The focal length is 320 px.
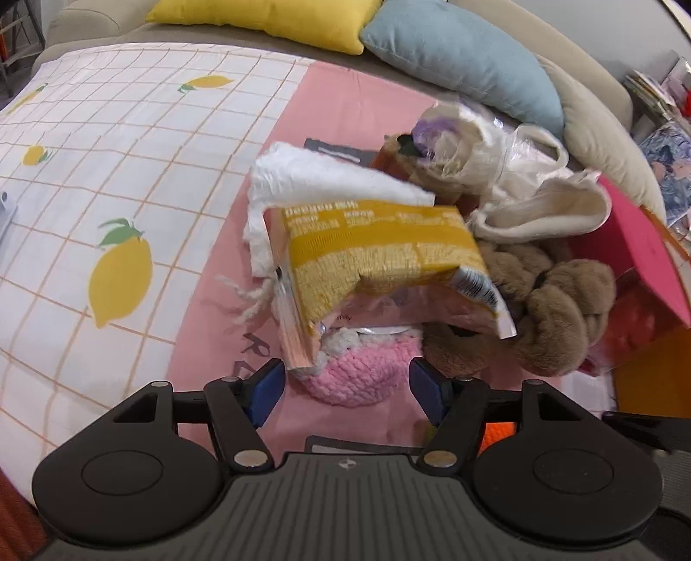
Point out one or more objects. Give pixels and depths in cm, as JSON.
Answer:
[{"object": "brown plush knot", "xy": [549, 310], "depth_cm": 15.5}, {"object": "lemon-print sheet", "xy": [107, 172], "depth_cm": 20.4}, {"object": "yellow packet", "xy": [375, 254], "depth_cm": 13.1}, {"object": "white towel", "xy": [329, 181], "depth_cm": 19.4}, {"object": "cream slipper", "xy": [549, 215], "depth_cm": 17.5}, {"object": "pink cloth", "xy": [207, 301], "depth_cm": 18.2}]

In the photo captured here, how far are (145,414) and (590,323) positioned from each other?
223mm

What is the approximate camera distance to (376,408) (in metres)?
0.177

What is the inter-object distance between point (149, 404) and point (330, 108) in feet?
1.111

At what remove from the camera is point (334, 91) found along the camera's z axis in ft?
1.125

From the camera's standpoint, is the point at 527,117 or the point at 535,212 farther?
the point at 527,117

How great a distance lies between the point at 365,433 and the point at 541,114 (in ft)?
1.976

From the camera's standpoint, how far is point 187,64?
1.023 feet

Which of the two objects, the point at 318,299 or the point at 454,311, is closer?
the point at 318,299

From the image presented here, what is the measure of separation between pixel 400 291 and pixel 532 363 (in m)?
0.093

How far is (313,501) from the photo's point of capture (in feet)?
0.159

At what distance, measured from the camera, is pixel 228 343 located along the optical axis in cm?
17.3

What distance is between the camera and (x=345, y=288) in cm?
12.5

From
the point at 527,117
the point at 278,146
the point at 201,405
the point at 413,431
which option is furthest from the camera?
the point at 527,117

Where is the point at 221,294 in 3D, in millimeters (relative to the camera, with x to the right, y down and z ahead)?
(-76, 4, 186)

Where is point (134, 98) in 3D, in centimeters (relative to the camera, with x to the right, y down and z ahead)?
(-23.9, -21.4, 25.9)

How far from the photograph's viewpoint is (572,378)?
0.228m

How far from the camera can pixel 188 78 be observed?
0.971 feet
